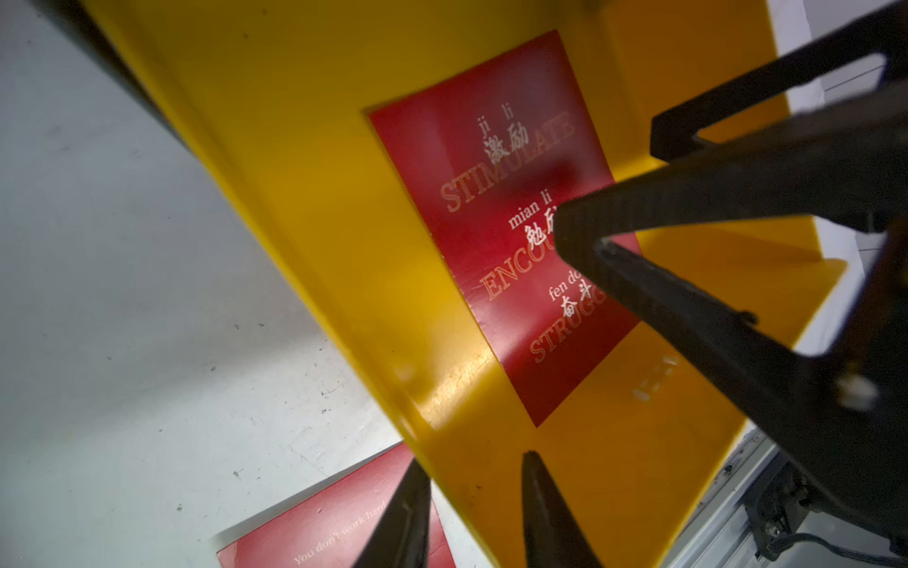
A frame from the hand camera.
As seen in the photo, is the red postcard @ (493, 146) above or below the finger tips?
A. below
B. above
B
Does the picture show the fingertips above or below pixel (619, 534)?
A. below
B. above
B
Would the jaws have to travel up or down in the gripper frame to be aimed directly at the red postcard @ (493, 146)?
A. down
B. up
B
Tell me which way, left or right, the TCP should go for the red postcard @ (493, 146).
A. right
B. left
A
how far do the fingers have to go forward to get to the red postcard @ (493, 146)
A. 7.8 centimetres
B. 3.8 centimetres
A
